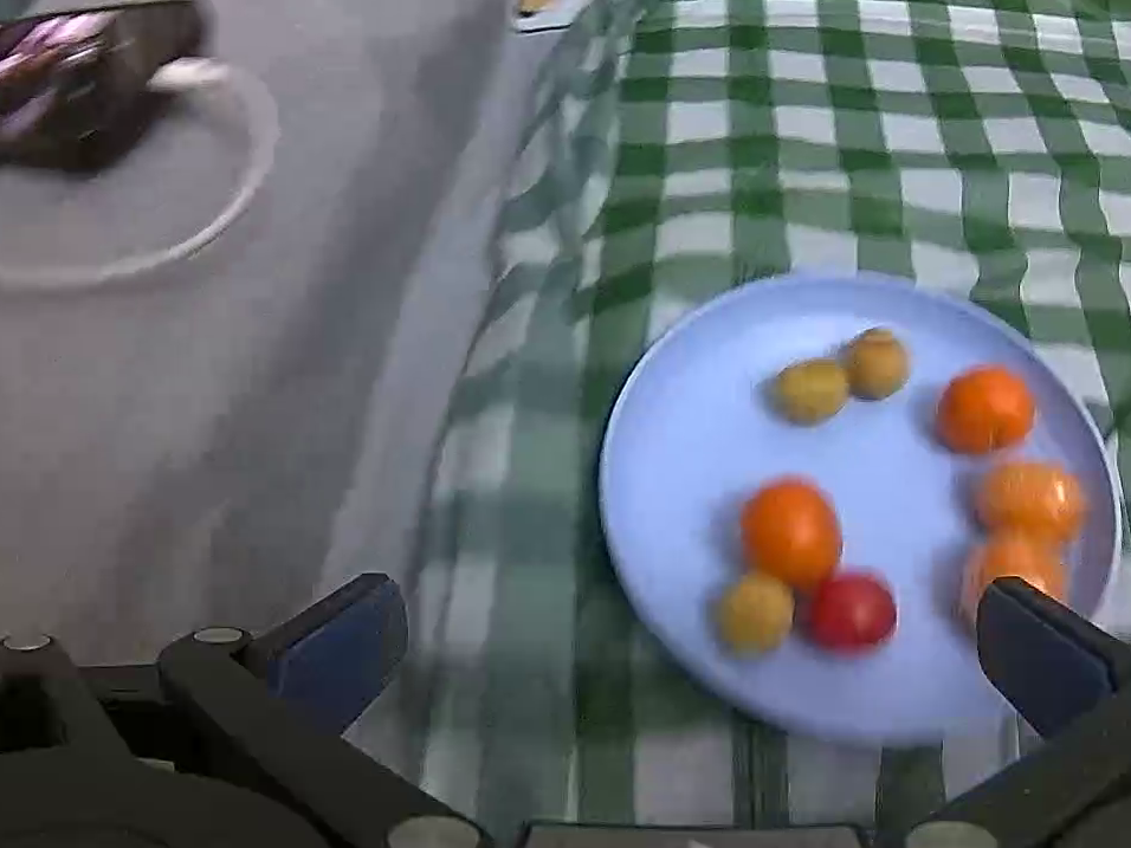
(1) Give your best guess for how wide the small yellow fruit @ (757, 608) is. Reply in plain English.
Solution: The width of the small yellow fruit @ (757, 608) is 1.1 in.
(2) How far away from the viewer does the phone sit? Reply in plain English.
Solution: The distance from the camera to the phone is 8.3 in.
